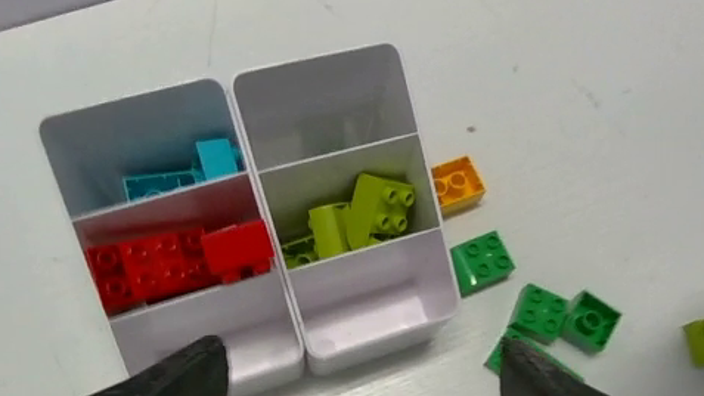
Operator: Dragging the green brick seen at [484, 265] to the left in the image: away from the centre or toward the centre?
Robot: toward the centre
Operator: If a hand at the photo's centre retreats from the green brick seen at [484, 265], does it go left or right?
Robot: left
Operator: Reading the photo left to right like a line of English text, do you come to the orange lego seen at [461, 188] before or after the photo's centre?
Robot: after
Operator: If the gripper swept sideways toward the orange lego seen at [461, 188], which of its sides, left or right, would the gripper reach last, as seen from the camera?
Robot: right
